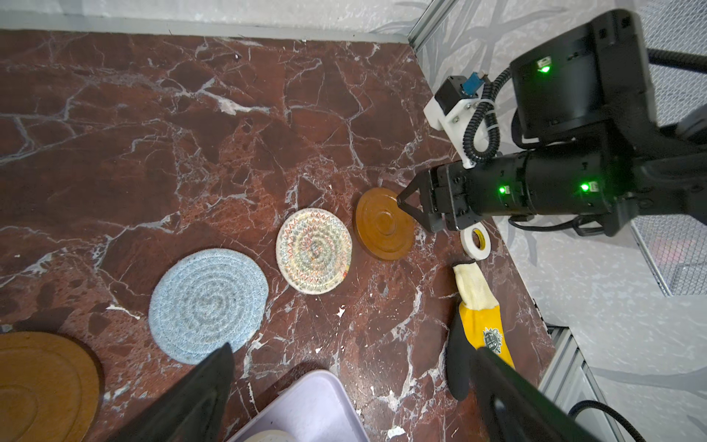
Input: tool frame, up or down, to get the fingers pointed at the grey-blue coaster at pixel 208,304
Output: down
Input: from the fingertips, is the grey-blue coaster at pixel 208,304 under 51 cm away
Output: yes
